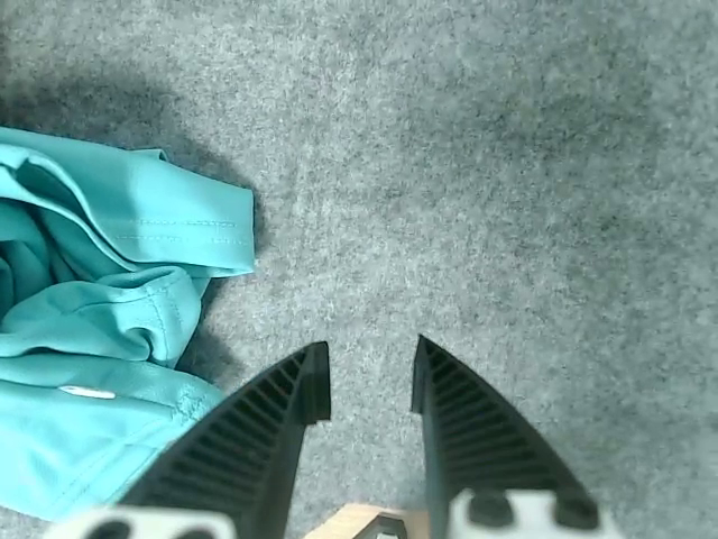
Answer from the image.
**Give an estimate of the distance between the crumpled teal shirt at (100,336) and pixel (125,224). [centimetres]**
It comes to 4.2 cm.

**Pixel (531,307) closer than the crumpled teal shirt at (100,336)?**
no

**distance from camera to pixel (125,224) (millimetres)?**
It's about 190 mm away.

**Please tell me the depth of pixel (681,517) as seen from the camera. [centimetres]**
Roughly 25.2 cm from the viewpoint.

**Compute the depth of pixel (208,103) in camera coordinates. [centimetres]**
I'd say 20.4 cm.

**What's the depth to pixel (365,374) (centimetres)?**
I'd say 23.2 cm.

